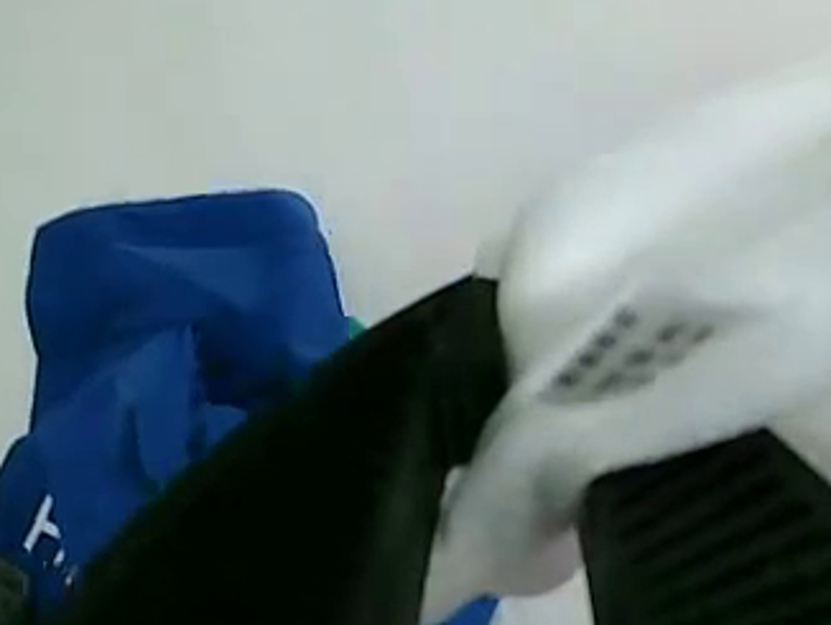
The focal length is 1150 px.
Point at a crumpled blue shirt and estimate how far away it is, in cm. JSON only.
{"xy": [144, 358], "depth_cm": 37.6}
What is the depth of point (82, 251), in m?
0.44
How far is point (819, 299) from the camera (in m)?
0.12
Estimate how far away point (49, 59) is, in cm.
51.2
